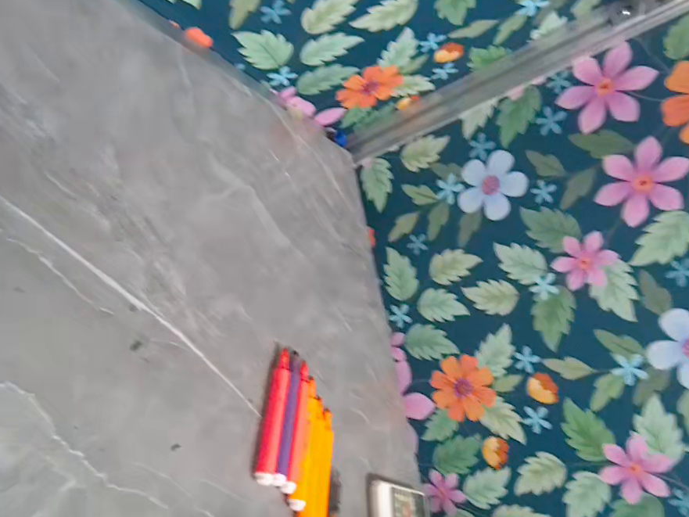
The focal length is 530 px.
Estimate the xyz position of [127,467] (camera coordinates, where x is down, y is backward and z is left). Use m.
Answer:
(0.123, -0.308, 0.138)

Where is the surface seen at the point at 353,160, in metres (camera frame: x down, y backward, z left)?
(-0.136, -0.826, -0.008)

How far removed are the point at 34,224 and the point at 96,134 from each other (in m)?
0.09

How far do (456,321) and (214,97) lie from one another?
0.44 metres

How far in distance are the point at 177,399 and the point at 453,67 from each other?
0.56 m

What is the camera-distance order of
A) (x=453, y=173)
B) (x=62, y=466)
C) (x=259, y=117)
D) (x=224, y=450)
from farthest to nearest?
1. (x=453, y=173)
2. (x=259, y=117)
3. (x=224, y=450)
4. (x=62, y=466)

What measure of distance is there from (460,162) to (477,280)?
0.521 feet

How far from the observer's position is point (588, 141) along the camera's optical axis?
0.70 metres

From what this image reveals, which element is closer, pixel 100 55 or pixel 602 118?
pixel 100 55

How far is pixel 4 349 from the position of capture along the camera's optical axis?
0.861ft

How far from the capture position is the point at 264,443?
0.42 meters

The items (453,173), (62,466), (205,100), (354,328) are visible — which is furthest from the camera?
(453,173)

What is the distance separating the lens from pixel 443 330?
2.519 ft

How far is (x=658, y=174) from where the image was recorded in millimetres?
667

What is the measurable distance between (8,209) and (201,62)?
0.28 m

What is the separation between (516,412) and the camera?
714 mm

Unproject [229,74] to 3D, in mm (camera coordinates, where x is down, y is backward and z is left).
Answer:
(-180, -568, 125)

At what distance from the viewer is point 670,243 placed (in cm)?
65.3

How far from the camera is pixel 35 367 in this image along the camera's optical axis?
27.5 centimetres

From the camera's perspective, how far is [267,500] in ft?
1.37

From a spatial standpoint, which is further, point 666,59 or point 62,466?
point 666,59

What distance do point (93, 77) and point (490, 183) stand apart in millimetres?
533
